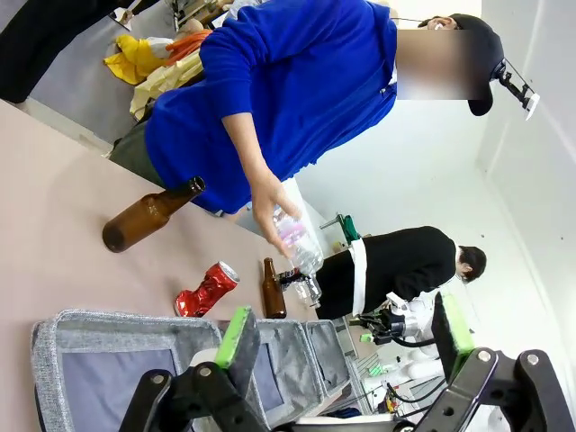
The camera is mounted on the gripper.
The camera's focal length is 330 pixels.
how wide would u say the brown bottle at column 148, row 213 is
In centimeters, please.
~5.0 centimeters

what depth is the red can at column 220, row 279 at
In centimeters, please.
~52.5 centimeters

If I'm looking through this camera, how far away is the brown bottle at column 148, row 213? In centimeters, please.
~43.2 centimeters

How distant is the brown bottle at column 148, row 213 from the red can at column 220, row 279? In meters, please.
~0.166 meters

